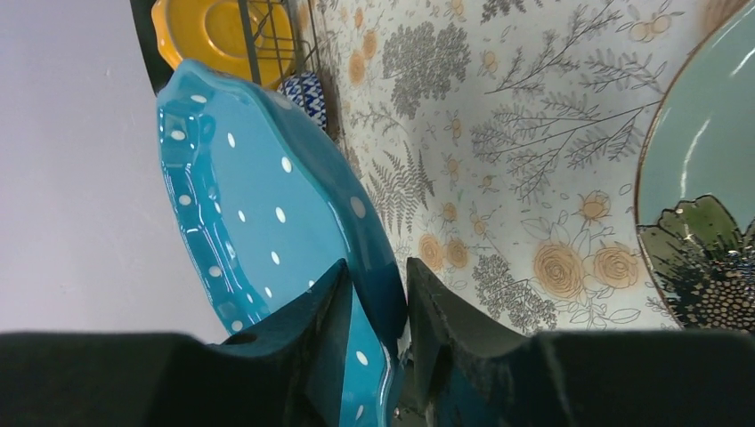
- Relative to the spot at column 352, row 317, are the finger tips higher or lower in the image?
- The finger tips are higher in the image.
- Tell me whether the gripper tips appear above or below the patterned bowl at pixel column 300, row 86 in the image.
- In the image, the gripper tips are below the patterned bowl at pixel column 300, row 86.
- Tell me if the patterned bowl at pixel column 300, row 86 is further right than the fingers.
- No
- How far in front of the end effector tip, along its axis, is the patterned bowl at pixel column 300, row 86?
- 14.2 in in the pointing direction.
